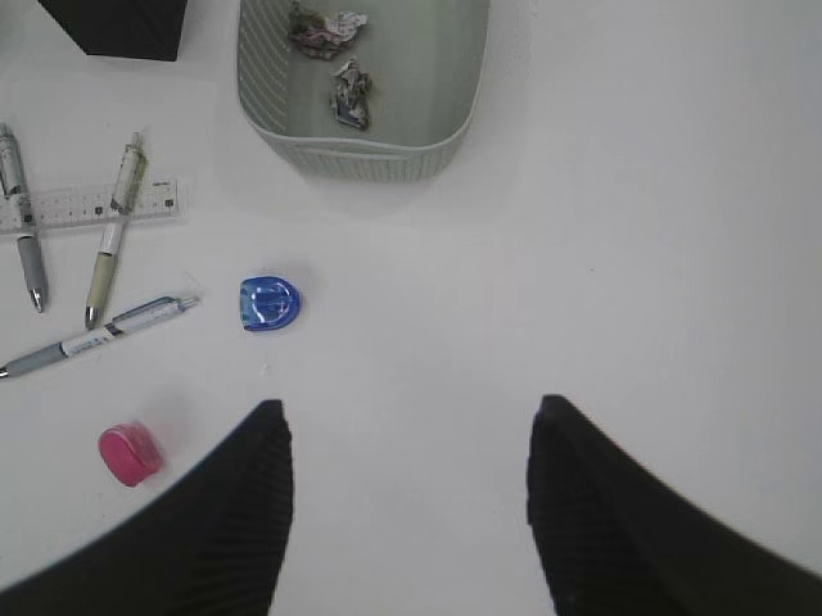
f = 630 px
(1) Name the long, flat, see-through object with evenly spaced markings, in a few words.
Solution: A clear ruler
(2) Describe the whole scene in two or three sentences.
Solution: A white tabletop is seen from above, with three pens and a clear ruler on the left, near a small blue object and a small pink one. At the top are a grey bin holding crumpled scraps and part of a black box. Two dark gripper fingers reach in from the bottom, and the right side of the table is empty.
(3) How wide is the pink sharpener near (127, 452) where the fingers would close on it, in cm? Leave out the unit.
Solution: 4.0
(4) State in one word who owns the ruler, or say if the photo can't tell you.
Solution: Unknown
